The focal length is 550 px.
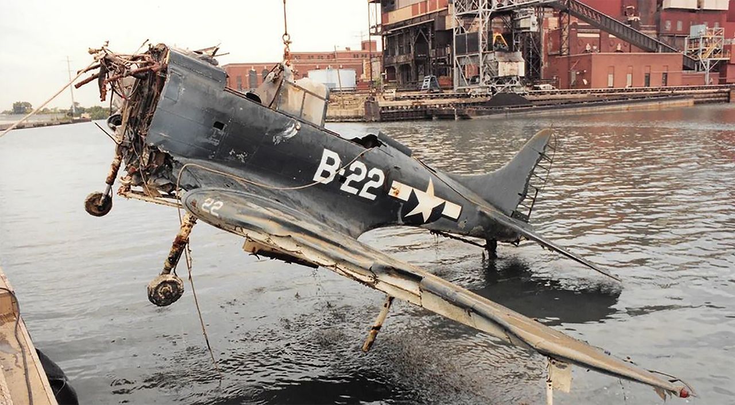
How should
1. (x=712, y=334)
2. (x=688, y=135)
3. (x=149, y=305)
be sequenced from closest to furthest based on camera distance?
1. (x=712, y=334)
2. (x=149, y=305)
3. (x=688, y=135)

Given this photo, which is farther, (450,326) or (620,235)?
(620,235)

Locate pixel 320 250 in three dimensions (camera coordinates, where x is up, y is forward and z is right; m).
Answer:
(-0.64, 7.35, -0.62)

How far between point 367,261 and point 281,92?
3.63 metres

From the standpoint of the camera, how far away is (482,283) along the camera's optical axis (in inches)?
495

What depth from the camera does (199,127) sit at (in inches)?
344

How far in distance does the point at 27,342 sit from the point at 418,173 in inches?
270

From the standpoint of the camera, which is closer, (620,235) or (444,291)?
(444,291)

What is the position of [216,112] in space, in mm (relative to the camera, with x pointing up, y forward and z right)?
(1428, 8781, -2412)

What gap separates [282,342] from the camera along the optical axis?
32.1 feet

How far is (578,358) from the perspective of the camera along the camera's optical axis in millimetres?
5859

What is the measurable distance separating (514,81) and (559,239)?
65885 mm

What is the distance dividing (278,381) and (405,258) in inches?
272

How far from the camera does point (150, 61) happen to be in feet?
27.8

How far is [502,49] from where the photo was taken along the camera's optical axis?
79.6m

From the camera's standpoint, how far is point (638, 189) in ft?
73.1

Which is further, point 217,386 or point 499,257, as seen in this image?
point 499,257

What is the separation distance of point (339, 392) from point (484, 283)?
5515 mm

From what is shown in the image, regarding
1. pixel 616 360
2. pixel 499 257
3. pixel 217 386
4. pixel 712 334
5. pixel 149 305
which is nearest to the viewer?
pixel 616 360

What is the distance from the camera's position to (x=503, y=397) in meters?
7.85

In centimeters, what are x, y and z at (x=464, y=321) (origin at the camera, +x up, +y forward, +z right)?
(-145, 674, 119)

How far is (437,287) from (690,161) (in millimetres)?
27097

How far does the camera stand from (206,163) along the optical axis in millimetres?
8891
